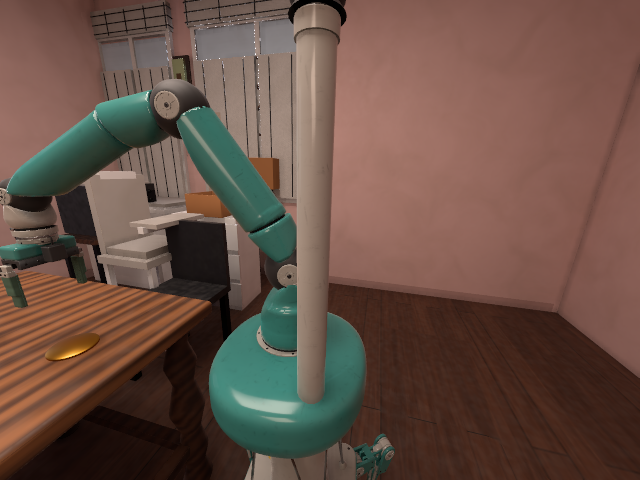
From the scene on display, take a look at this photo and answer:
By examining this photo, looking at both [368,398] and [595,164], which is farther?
[595,164]

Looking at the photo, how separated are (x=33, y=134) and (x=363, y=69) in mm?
3099

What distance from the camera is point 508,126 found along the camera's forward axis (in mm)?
2002

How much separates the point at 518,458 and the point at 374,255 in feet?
5.639

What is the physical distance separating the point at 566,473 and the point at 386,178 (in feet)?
6.916

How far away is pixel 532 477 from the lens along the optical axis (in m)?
1.025

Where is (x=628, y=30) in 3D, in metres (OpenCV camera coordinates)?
(2.178, -1.479, 1.698)

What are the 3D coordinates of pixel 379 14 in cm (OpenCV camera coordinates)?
(49.9, -189.1, 201.6)

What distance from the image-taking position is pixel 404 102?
2136 mm

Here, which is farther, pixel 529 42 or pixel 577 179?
pixel 577 179

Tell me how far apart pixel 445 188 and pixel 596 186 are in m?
1.127

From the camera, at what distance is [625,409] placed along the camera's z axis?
133.9 cm

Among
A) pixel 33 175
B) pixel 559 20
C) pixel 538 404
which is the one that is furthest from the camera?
pixel 559 20

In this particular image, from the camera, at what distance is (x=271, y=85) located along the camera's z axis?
2293 mm

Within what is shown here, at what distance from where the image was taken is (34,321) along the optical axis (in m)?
0.719

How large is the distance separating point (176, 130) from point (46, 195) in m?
0.325

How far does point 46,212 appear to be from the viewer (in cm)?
53.9

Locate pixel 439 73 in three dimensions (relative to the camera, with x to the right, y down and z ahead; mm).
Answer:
(1005, -1400, 2022)

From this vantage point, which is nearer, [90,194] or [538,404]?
[538,404]

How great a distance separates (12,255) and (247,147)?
2.246m

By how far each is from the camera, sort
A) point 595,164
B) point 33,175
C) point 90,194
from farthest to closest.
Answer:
point 595,164 → point 90,194 → point 33,175

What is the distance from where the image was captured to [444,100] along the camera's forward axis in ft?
6.765

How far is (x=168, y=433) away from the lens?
3.179 ft
